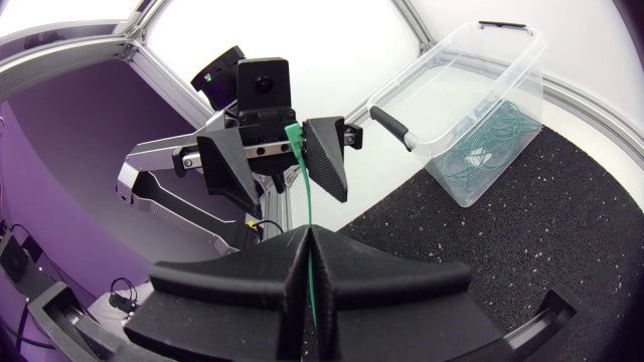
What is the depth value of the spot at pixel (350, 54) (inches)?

25.7 inches

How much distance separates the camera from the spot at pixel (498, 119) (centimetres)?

21.1 centimetres

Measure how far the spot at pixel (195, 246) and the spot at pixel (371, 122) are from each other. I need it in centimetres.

131.5 centimetres

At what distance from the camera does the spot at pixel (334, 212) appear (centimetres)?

54.0 centimetres

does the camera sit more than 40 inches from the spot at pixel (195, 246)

yes

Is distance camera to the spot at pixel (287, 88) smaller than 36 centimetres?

yes

